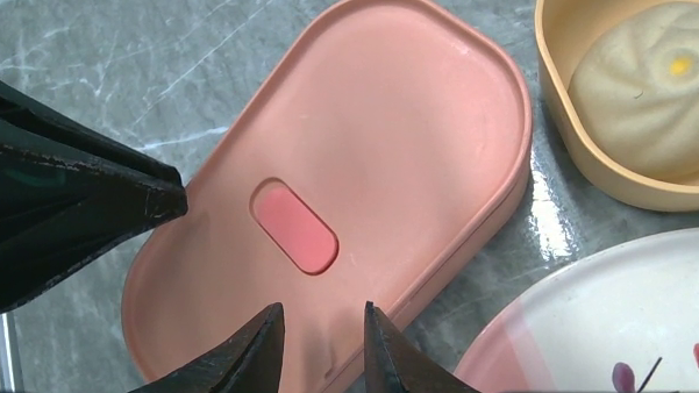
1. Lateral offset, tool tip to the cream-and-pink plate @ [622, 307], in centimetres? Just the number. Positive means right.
+11.0
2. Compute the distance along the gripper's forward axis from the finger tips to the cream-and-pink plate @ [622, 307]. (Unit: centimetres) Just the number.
1.2
